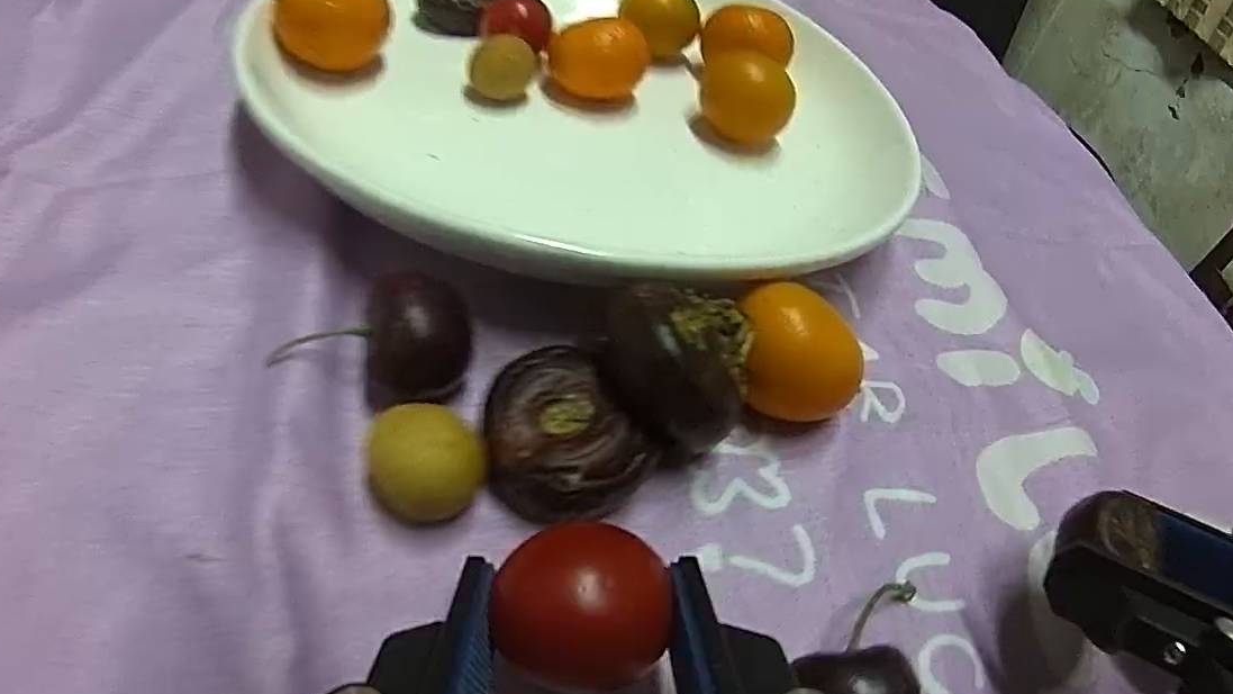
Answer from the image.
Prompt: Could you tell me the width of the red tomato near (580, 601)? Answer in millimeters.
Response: 29

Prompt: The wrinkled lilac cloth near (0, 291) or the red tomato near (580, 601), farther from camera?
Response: wrinkled lilac cloth

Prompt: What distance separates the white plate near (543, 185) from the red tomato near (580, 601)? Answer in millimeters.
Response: 144

